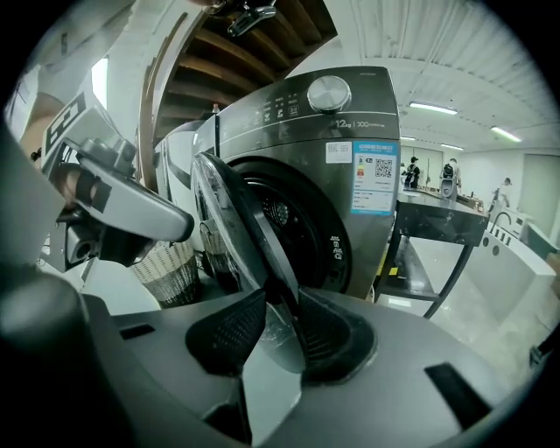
As seen in the photo, which lies farther from the camera: the point at [344, 241] or the point at [354, 185]? point at [344, 241]
Which is the closer of the two, the point at [377, 204] or the point at [264, 157]? point at [377, 204]
Okay, how far behind the point at [330, 244] does the point at [184, 278] sit in centimetres? Number only. 35.4
What distance is the point at [175, 192] from the camera at in centimetres? Number only. 68.7
how far away is the point at [264, 157] from the point at [377, 204]
Answer in centimetres. Number only. 22.0
What distance is there between the point at [184, 278] and the point at [344, 241] in centimetres? Number only. 80.3
